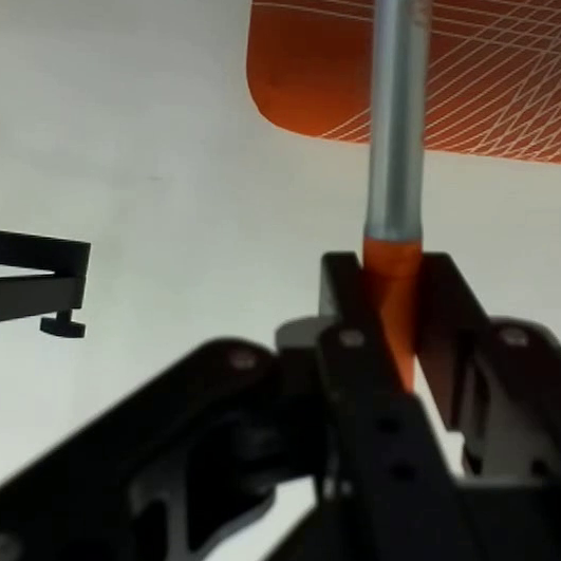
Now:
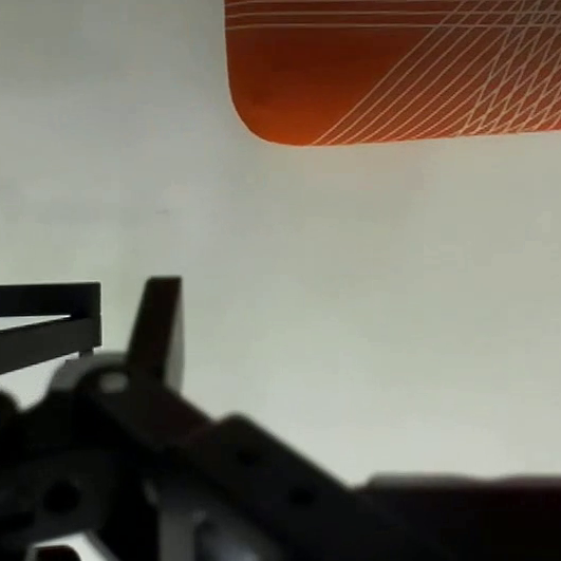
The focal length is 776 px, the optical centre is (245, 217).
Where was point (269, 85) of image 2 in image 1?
[288, 68]
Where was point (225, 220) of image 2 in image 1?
[218, 198]
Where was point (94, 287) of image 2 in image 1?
[84, 248]
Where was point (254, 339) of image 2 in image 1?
[227, 323]
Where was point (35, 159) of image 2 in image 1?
[33, 103]
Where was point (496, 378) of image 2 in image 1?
hidden
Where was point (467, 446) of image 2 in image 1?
hidden
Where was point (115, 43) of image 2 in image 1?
out of view
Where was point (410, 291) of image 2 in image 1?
hidden
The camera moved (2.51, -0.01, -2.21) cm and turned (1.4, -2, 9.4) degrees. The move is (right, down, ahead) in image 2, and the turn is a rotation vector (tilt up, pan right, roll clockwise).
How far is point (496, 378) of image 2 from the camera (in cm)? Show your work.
In image 1: hidden, so can't triangulate
Depth ≈ 91.6 cm
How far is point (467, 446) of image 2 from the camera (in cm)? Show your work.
In image 1: hidden, so can't triangulate
Depth ≈ 92.4 cm
